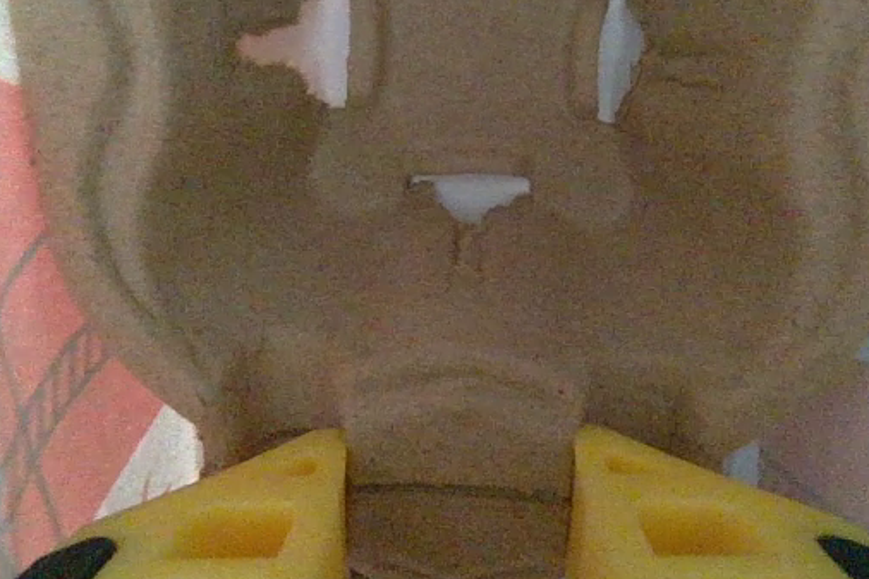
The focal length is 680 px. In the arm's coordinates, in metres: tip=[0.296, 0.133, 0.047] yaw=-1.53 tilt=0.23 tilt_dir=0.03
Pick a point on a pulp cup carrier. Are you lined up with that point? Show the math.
Pulp cup carrier: at (466, 126)
Spot straight below the gripper: (460, 466)
Error right in the picture: about 0.002 m
Error up in the picture: about 0.045 m
Picture right, in the arm's axes = (cos(yaw), sin(yaw)) = (cos(-1.53), sin(-1.53)) = (0.041, -0.999)
Picture up, in the arm's axes = (-sin(yaw), cos(yaw)) = (0.999, 0.041)
Move = error right * picture right + error up * picture up = 0.002 * (0.041, -0.999) + 0.045 * (0.999, 0.041) = (0.045, 0.000) m
New position = tip + move = (0.296, 0.133) + (0.045, 0.000) = (0.341, 0.133) m
Distance to move = sqrt(0.045^2 + 0.000^2) = 0.045 m
Lined up (within 0.02 m)? 0.045 >= 0.02, so no
